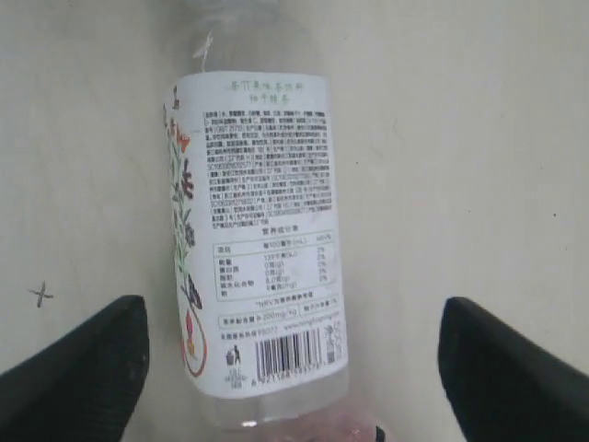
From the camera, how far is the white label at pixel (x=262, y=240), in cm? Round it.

15 cm

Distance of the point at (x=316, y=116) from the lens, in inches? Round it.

7 in

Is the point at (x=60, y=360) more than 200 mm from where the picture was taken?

no

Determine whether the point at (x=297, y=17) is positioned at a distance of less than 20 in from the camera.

yes

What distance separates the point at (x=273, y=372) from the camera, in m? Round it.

0.15 m

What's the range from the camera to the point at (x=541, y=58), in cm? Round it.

31 cm

